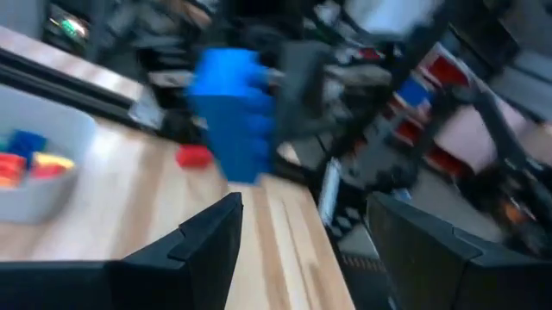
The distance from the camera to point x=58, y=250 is 1.0 feet.
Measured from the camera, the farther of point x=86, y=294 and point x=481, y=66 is point x=481, y=66.
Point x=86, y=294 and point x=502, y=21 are 15.3 feet apart.
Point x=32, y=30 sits 5.9 feet from the camera.
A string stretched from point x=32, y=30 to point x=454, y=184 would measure 16.1 feet.
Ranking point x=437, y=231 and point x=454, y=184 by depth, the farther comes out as point x=454, y=184.
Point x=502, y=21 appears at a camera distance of 11.1 feet.
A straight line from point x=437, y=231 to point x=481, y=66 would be 15.1 feet long.
